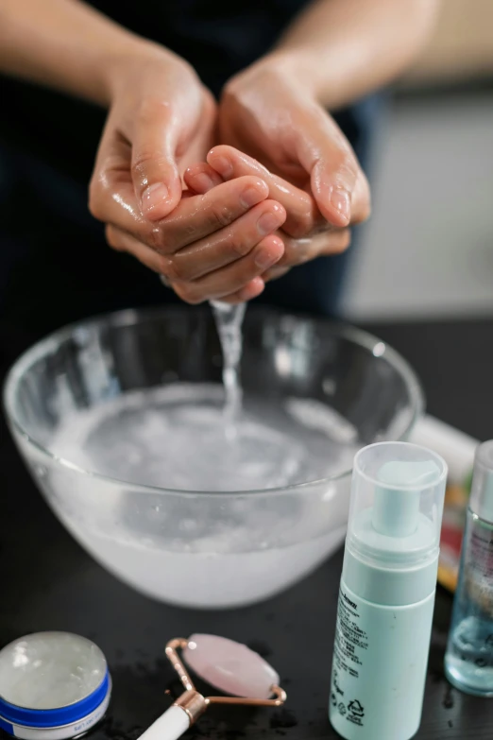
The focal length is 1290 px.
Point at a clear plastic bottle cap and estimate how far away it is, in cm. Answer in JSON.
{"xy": [397, 504], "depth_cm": 55.4}
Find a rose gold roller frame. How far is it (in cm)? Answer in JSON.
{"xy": [203, 702], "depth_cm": 60.2}
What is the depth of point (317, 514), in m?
0.65
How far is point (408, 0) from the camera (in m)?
0.90
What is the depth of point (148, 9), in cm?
89.9
